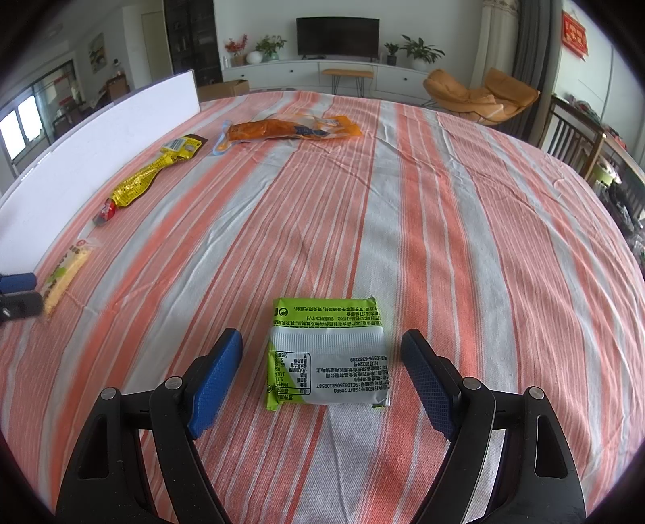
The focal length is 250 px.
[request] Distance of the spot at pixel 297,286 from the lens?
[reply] Seen from the camera, the spot at pixel 297,286 lies at a depth of 143 millimetres.
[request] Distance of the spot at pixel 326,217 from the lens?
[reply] Seen from the camera, the spot at pixel 326,217 lies at a depth of 182 millimetres.
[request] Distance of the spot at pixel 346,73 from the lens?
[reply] Seen from the camera, the spot at pixel 346,73 lies at a depth of 1863 millimetres.
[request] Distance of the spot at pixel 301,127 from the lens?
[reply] Seen from the camera, the spot at pixel 301,127 lies at a depth of 267 millimetres.
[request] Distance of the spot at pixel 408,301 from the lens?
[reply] Seen from the camera, the spot at pixel 408,301 lies at a depth of 136 millimetres.
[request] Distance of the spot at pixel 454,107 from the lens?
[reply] Seen from the camera, the spot at pixel 454,107 lies at a depth of 1217 millimetres.
